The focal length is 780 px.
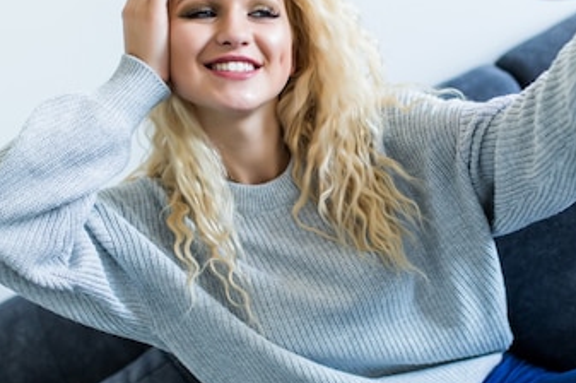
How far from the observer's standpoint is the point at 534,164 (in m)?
0.94

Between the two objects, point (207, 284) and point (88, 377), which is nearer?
point (207, 284)

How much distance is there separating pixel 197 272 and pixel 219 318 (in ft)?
0.24

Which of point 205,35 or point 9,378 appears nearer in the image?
point 205,35

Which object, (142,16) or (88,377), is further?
(88,377)

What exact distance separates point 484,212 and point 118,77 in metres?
0.53

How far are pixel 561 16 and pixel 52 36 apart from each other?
3.27 feet

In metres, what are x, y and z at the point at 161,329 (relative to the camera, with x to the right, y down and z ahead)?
(-0.18, 0.20, 1.16)

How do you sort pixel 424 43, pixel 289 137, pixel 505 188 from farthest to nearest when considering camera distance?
pixel 424 43
pixel 289 137
pixel 505 188

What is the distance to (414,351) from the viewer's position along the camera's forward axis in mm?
1145

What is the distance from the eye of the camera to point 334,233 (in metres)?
1.16

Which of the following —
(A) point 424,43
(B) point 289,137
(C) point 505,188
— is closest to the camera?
(C) point 505,188

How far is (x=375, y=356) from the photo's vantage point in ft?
3.75

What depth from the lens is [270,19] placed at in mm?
1122

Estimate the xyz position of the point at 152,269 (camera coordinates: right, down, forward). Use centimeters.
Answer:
(-19, 11, 111)

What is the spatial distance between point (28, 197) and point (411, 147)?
1.72ft

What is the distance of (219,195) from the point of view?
3.79 ft

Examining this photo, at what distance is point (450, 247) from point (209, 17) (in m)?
0.47

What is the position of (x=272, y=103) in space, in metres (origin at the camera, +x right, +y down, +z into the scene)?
(-0.02, -0.13, 1.20)

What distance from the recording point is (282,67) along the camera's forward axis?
1.12 metres

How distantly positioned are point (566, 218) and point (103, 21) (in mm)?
864

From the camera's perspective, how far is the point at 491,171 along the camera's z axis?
1025 mm

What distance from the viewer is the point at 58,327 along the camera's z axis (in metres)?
1.37
